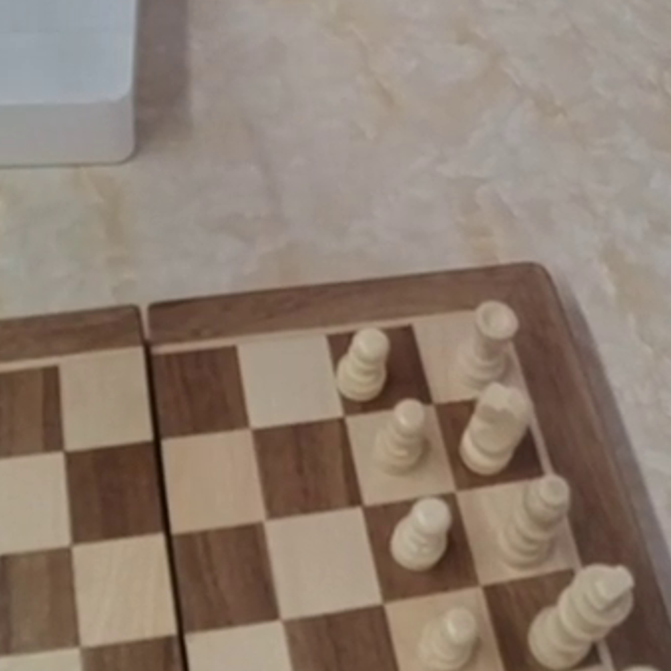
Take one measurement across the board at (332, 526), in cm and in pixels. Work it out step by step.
Physical size ≈ 14.3 cm
Edge pixels: (172, 544), (628, 495)
Size in pixels = √((628 − 172)² + (544 − 495)²) = 459 px
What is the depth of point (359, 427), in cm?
31.9
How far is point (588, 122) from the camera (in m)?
0.446
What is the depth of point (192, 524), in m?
0.293
